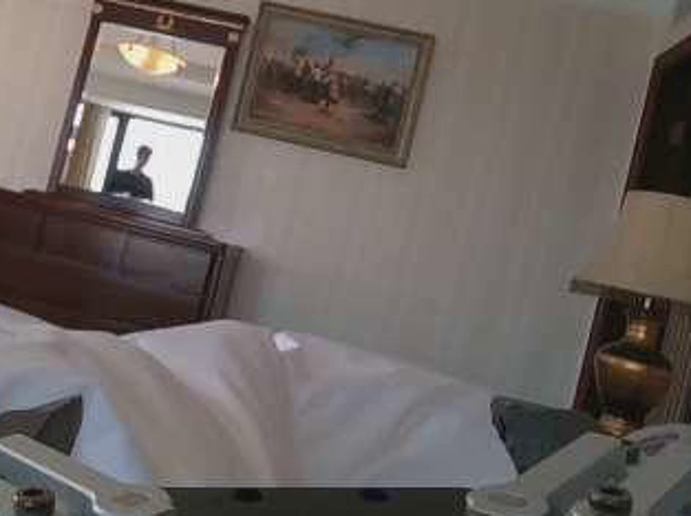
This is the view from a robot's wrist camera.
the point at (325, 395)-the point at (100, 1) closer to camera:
point at (325, 395)
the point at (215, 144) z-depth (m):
3.81
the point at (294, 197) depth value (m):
3.84
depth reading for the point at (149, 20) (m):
3.79
